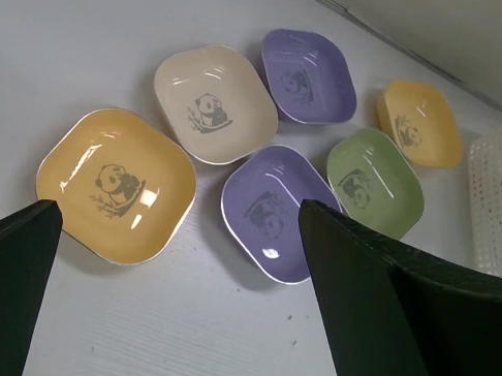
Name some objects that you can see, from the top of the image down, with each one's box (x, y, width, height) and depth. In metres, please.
purple plate: [261, 29, 95, 95], 0.576 m
beige plate: [155, 45, 123, 120], 0.502 m
yellow plate: [377, 81, 86, 86], 0.637 m
yellow plate: [36, 109, 160, 155], 0.418 m
green plate: [327, 129, 98, 111], 0.560 m
purple plate: [221, 146, 120, 138], 0.479 m

